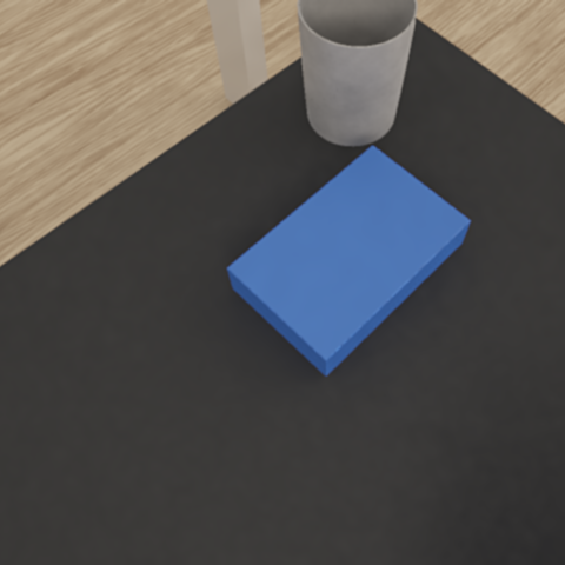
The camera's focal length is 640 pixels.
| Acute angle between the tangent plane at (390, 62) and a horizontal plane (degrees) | 88 |
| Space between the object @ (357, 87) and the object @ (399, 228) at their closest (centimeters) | 2.8 |
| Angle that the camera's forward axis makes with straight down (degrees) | 26 |
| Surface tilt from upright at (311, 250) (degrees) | 90 |
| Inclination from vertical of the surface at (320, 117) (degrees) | 3 |
